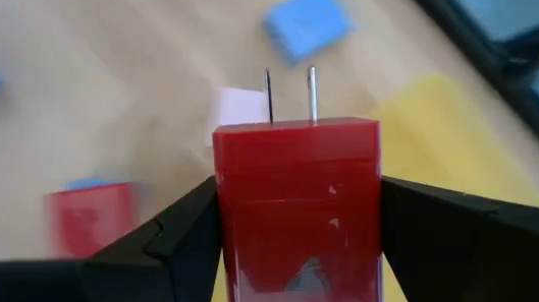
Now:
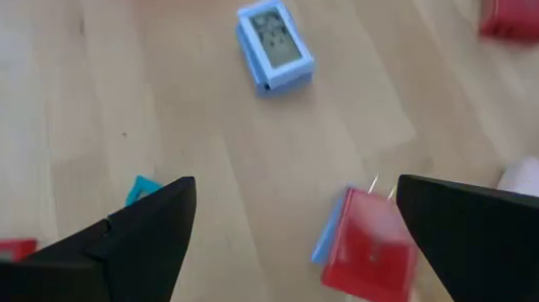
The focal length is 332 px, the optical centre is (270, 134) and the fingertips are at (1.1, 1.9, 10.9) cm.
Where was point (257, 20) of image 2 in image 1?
out of view
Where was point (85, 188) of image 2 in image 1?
out of view
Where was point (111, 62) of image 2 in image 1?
out of view
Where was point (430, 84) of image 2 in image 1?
[131, 41]
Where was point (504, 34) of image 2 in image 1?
out of view
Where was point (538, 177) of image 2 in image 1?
[233, 101]
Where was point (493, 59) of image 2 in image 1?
out of view
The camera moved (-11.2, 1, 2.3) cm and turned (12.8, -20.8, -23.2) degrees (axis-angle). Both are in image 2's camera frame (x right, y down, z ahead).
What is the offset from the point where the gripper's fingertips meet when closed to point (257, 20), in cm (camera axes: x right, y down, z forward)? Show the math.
Match in image 1: out of view, so can't triangulate
Estimated depth ≈ 24.2 cm
Right of the camera = (x - centre x) × depth / focal length = (257 - 270) × 24.2 / 332 = -0.9 cm
Down from the camera = (y - centre y) × depth / focal length = (20 - 134) × 24.2 / 332 = -8.3 cm
Offset = (right, down, depth) - fingertips = (-0.9, -8.3, 24.2) - (1.1, 1.9, 10.9) = (-2.0, -10.2, 13.3) cm
Between the fingers? no
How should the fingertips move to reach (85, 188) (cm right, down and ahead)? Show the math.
Match in image 1: out of view, so can't triangulate
Estimated depth ≈ 25.6 cm
Right of the camera ≈ -14.5 cm
Down from the camera ≈ 4.2 cm
Offset = (right, down, depth) - fingertips = (-14.5, 4.2, 25.6) - (1.1, 1.9, 10.9) = (-15.6, 2.3, 14.7) cm
Between the fingers? no
